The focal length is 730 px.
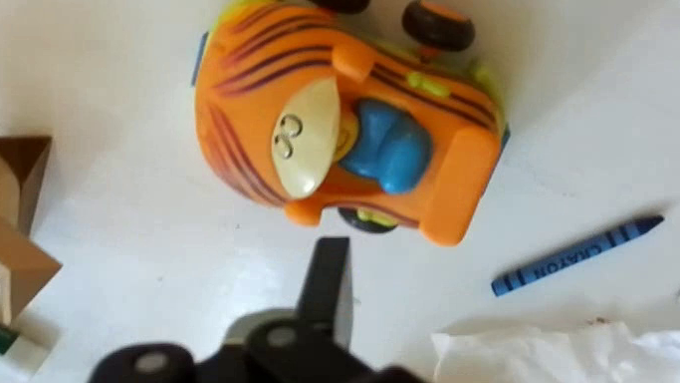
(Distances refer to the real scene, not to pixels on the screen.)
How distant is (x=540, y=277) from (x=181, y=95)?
181 millimetres

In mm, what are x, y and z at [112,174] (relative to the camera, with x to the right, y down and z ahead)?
(-101, -8, 339)

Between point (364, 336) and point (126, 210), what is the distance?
128 millimetres

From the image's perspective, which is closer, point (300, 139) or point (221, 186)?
point (300, 139)

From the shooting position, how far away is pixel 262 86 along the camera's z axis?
0.26m

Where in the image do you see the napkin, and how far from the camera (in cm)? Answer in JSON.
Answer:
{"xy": [608, 373], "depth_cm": 35.4}

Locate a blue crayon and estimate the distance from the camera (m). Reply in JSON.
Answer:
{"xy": [577, 256], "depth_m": 0.329}

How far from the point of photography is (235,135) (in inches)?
10.46

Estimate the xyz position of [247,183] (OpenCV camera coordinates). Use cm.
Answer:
(-3.3, -0.3, 27.3)

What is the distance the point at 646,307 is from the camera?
0.34 m

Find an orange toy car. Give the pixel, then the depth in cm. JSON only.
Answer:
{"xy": [349, 120], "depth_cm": 26.1}

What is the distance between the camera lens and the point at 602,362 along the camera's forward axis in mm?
351

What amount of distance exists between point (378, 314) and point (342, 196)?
106 millimetres

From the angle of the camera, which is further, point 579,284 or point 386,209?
point 579,284

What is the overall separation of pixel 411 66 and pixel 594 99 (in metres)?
0.09

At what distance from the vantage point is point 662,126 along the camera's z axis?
0.988 feet

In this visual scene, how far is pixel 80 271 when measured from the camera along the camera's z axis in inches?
14.37

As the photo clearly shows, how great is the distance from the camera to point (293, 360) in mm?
109

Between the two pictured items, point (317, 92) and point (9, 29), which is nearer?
point (317, 92)

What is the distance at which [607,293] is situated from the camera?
0.34 metres
